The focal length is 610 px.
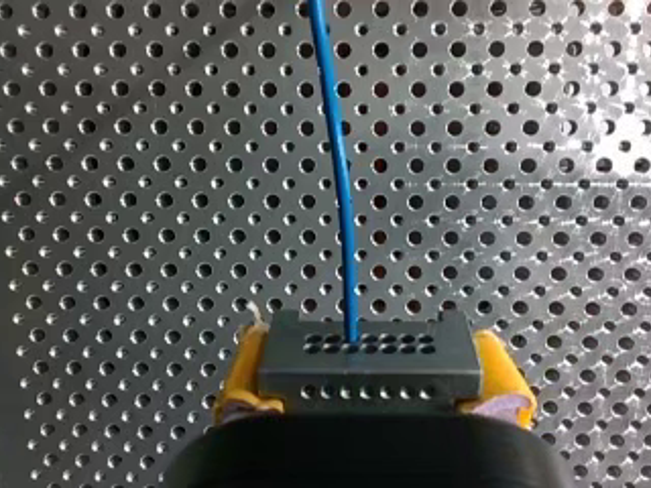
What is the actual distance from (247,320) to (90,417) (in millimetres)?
115

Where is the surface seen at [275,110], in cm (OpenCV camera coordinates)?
(-2.7, -7.2, 33.5)

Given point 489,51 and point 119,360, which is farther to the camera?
point 119,360

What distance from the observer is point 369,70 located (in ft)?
1.07

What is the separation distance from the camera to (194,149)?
1.123ft

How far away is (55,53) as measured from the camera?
0.34 m

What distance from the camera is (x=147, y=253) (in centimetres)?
35.7

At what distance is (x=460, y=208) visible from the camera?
335mm

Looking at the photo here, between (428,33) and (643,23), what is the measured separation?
11.0 centimetres

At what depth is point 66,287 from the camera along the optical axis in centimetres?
36.3

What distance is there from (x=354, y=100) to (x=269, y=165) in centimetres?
5.9

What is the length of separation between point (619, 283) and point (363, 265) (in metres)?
0.14

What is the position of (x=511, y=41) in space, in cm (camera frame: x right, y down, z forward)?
(9.7, -10.5, 31.8)

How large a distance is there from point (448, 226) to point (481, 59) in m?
0.09

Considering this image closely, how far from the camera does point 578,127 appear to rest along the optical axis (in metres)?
0.32

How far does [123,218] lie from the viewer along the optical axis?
13.89 inches

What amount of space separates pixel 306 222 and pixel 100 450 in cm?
19.1

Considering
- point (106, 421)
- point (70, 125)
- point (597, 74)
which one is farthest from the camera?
point (106, 421)

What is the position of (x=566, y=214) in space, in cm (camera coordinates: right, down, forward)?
(13.2, -1.6, 33.0)

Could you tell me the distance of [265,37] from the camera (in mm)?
329

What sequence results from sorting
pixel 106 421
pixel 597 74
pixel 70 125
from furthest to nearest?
pixel 106 421 → pixel 70 125 → pixel 597 74

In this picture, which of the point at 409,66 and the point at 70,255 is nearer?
the point at 409,66
